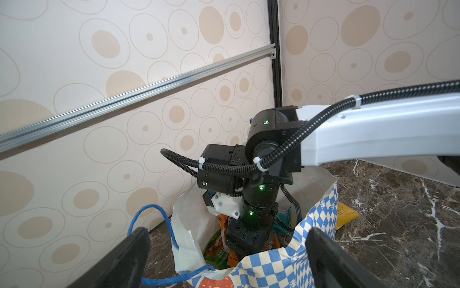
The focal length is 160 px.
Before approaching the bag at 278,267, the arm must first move 57 millimeters right and 112 millimeters down.
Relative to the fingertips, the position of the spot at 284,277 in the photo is lower.
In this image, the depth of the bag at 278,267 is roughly 183 millimeters.
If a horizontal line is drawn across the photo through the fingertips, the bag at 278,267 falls below it.
